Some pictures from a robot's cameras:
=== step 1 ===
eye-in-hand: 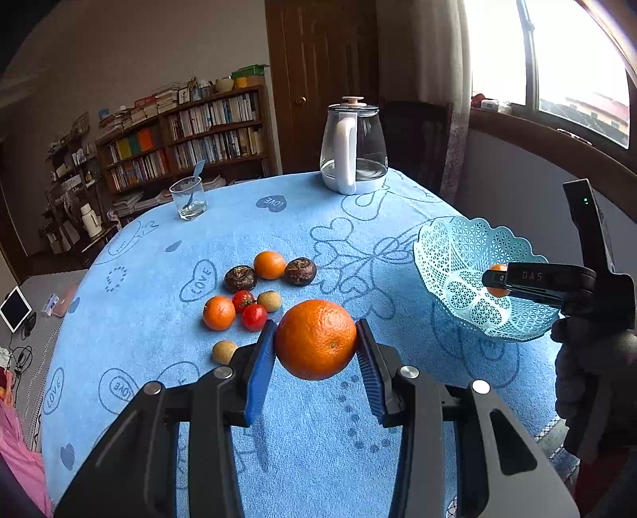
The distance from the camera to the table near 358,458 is 0.14 m.
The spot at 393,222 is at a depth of 0.40 m.
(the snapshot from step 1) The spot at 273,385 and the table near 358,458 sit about 0.10 m from each other.
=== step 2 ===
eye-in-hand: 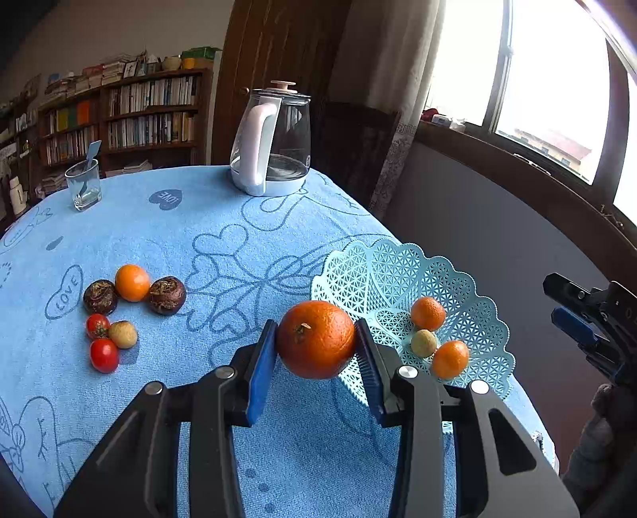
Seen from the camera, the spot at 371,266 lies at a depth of 0.27 m.
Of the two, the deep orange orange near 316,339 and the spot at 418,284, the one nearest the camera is the deep orange orange near 316,339.
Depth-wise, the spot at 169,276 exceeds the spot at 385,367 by 0.13 m.
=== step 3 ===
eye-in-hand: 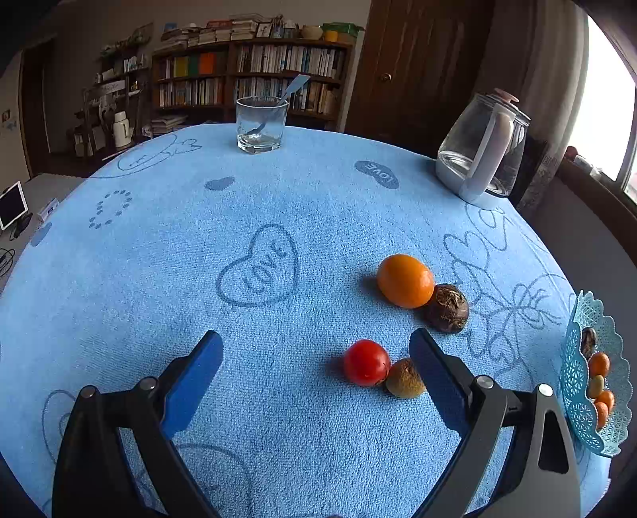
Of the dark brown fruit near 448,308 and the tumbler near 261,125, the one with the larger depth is the tumbler.
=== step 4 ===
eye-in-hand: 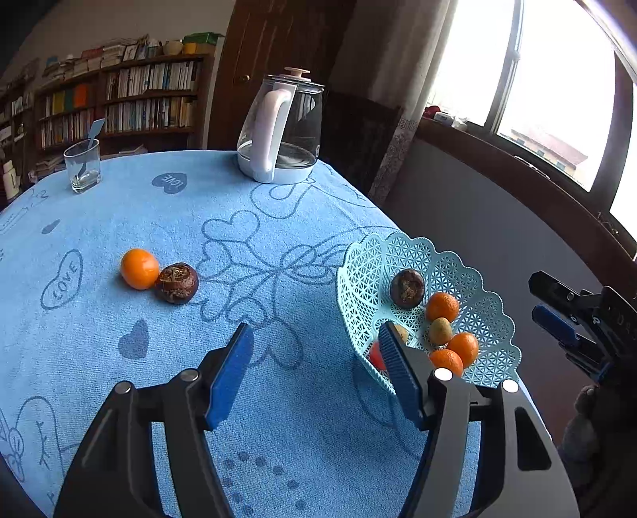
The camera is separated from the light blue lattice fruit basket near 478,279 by 0.25 m.
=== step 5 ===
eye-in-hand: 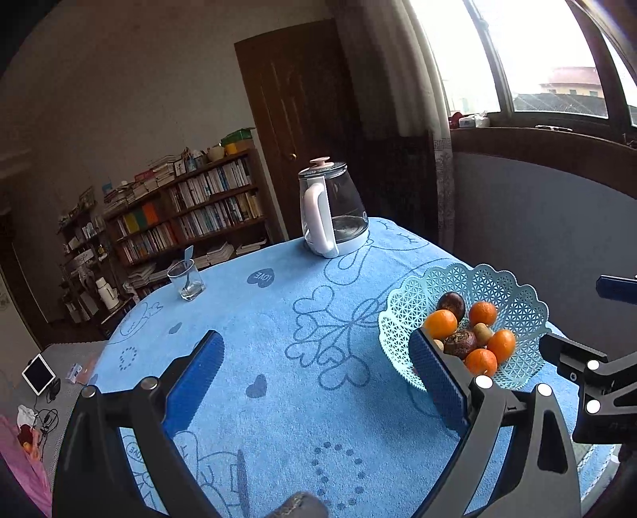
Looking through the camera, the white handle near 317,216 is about 0.43 m away.
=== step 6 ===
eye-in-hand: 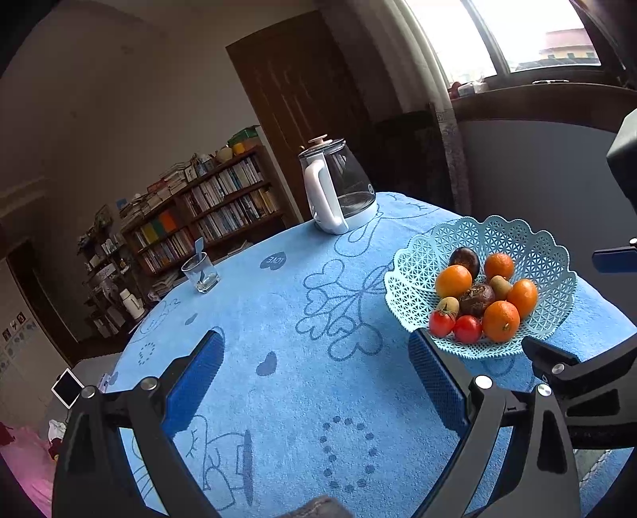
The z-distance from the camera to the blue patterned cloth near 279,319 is 0.35 m.
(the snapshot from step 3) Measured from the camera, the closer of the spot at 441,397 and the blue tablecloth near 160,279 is the spot at 441,397.
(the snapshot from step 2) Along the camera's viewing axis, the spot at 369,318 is 0.25 m out.
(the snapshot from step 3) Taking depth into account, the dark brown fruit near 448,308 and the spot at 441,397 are 0.09 m apart.
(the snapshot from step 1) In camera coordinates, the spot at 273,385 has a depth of 0.20 m.
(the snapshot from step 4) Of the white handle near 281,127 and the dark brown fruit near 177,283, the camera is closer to the dark brown fruit.
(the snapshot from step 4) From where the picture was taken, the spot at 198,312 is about 0.19 m away.
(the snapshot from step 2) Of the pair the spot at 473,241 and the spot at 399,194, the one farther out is the spot at 399,194.
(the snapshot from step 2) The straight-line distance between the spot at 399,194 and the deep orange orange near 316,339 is 1.11 m.
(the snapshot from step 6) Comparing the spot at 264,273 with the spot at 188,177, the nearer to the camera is the spot at 264,273.
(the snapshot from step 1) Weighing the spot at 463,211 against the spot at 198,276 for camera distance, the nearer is the spot at 198,276.
